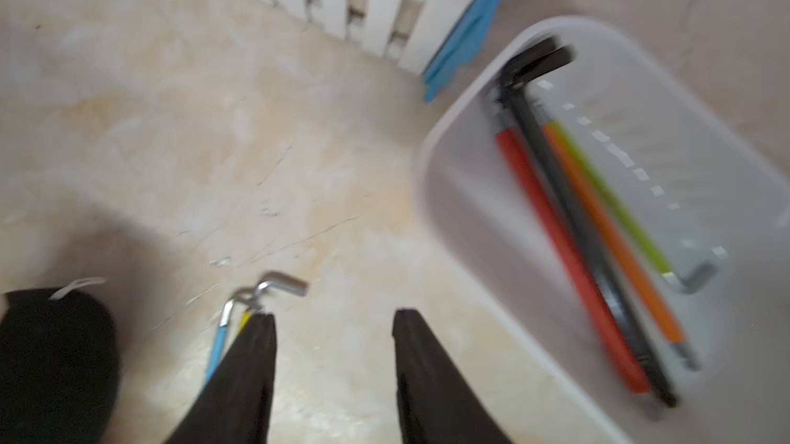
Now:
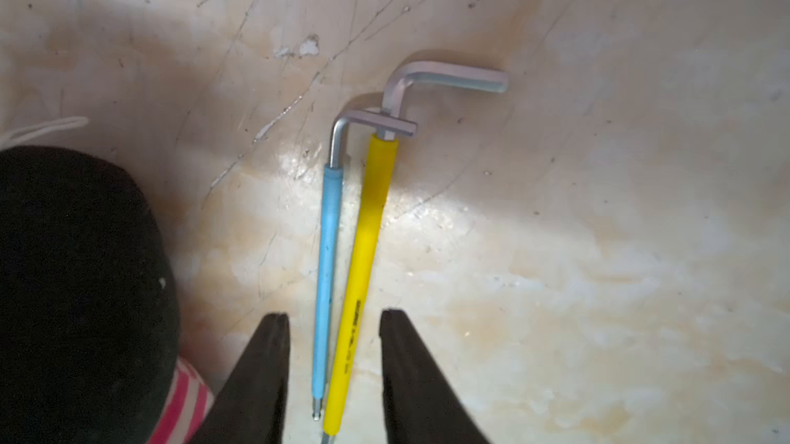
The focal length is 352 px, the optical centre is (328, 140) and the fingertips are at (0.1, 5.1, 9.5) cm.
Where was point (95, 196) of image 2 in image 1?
[104, 321]
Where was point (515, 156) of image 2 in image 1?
[311, 331]
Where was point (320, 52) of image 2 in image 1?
[229, 265]
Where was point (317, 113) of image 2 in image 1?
[221, 294]
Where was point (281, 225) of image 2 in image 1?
[185, 360]
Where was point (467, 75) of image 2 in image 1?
[290, 286]
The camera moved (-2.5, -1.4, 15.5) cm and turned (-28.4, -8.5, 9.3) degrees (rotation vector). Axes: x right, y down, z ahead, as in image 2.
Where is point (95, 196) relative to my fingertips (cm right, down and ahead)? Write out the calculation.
Same point in image 1: (104, 321)
Lens distortion: small, but non-square pixels can throw off triangulation
Estimated depth ~ 10.0 cm
Right of the camera = (x - centre x) * depth / focal length = (95 - 328) * 10.0 / 352 = -6.6 cm
Down from the camera = (y - centre y) * depth / focal length = (196 - 140) * 10.0 / 352 = 1.6 cm
From the fingertips = (right, down, depth) - fingertips = (-6.6, 1.6, 10.0) - (0.1, 5.1, 9.5) = (-6.7, -3.5, 0.5) cm
Between the fingers? no
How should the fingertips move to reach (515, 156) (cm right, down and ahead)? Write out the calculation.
Same point in image 1: (311, 331)
Lens distortion: small
Without the rotation = (311, 331) rotated by (28.4, 8.5, -9.3) degrees = (377, 138)
Shift in x = 377 - 515 = -138 px
Pixels from centre = 377 - 328 = 49 px
Depth = (focal length * move right - pixels from centre * move ahead) / shift = (352 * (-2.5) - 49 * 15.5) / (-138) = (-880 - 759.5) / (-138) = -1639.5 / (-138) = 11.9 cm
Right of the camera = (x - centre x) * depth / focal length = (515 - 328) * 11.9 / 352 = 6.3 cm
Down from the camera = (y - centre y) * depth / focal length = (156 - 140) * 11.9 / 352 = 0.5 cm
From the fingertips = (right, down, depth) - fingertips = (6.3, 0.5, 11.9) - (0.1, 5.1, 9.5) = (6.2, -4.6, 2.4) cm
Between the fingers? no
